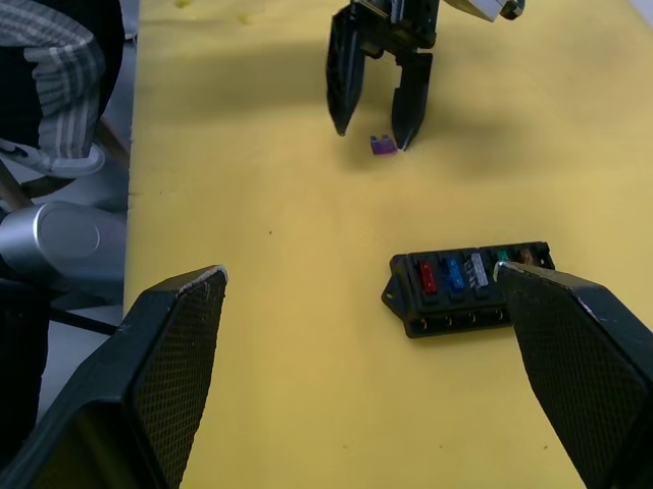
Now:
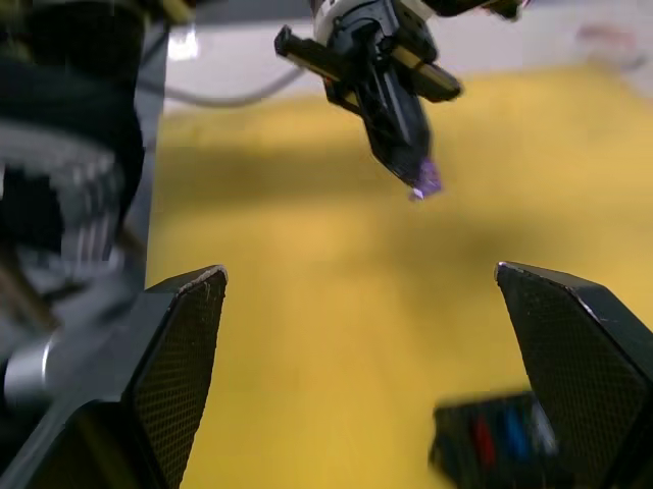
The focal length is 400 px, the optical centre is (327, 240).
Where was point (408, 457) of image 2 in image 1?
[364, 299]
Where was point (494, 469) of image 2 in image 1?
[432, 302]
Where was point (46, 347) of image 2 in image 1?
[35, 214]
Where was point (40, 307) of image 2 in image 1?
[19, 197]
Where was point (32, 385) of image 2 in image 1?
[24, 247]
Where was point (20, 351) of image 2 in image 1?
[10, 217]
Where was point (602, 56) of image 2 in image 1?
out of view
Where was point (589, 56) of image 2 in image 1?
out of view
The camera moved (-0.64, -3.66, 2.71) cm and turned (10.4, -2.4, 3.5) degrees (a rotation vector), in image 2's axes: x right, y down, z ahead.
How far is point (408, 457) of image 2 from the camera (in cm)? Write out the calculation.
In image 1: (364, 299)
Lens distortion: small
Without the rotation = (364, 299) rotated by (-10.4, 2.4, -3.5) degrees = (389, 373)
Parallax in y = 373 - 457 = -84 px
Pixels from centre = 373 - 240 = 133 px
Depth = (focal length * move down - pixels from centre * move ahead) / parallax = (400 * (-3.66) - 133 * 2.71) / (-84) = (-1464 - 360.43) / (-84) = -1824.43 / (-84) = 21.7 cm
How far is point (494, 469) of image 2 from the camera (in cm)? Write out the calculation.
In image 1: (432, 302)
Lens distortion: small
Without the rotation = (432, 302) rotated by (-10.4, 2.4, -3.5) degrees = (461, 373)
Parallax in y = 373 - 469 = -96 px
Pixels from centre = 373 - 240 = 133 px
Depth = (focal length * move down - pixels from centre * move ahead) / parallax = (400 * (-3.66) - 133 * 2.71) / (-96) = (-1464 - 360.43) / (-96) = -1824.43 / (-96) = 19.0 cm
